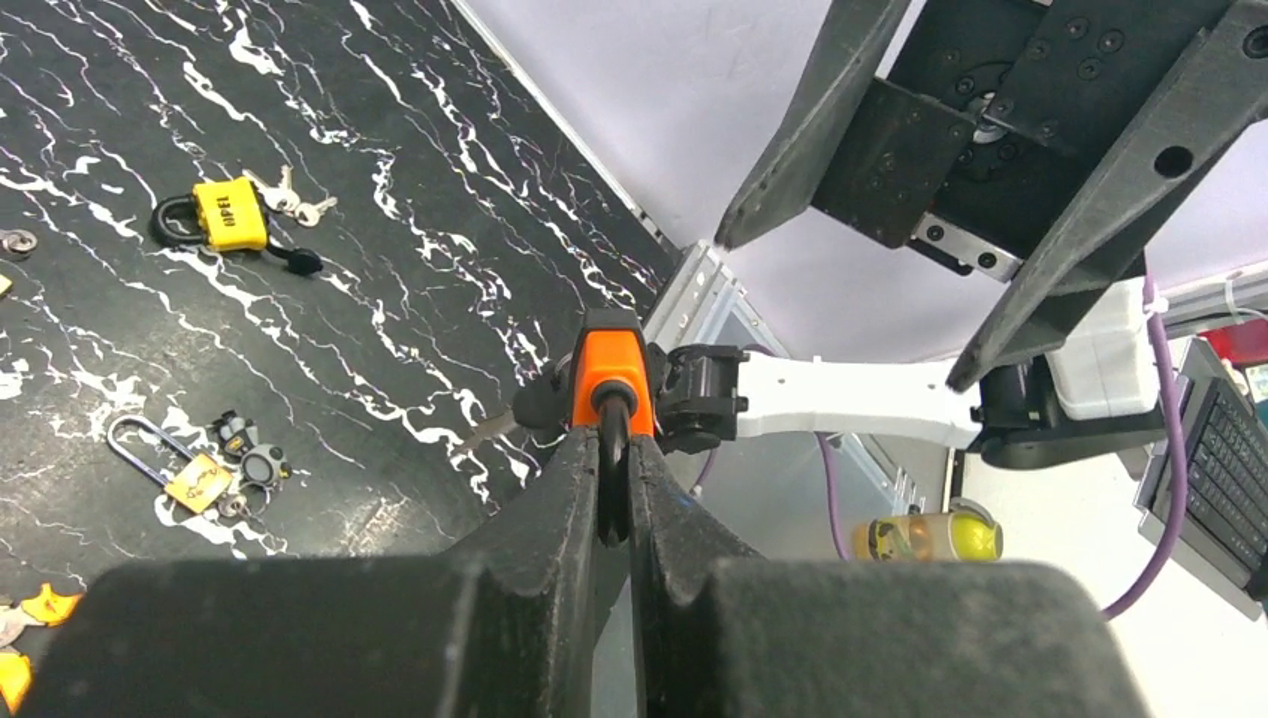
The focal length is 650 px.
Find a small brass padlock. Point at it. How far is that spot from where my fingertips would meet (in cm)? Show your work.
Where the fingertips would meet: pixel (611, 442), depth ≈ 14.9 cm
Small brass padlock: pixel (199, 482), depth ≈ 40.1 cm
Forward = object depth - fingertip depth = 40.1 - 14.9 = 25.2 cm
Right of the fingertips ≈ -26.3 cm
Down from the fingertips ≈ 5.6 cm
Straight-line distance = √(forward² + right² + down²) = √(25.2² + (-26.3)² + 5.6²) = 36.9 cm
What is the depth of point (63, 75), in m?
0.422
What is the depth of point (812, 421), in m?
0.537
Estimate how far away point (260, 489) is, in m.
0.430
